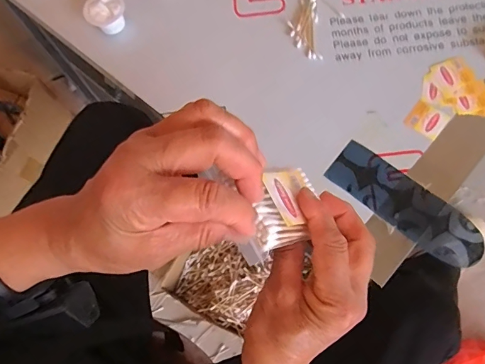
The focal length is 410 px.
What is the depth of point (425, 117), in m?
0.501
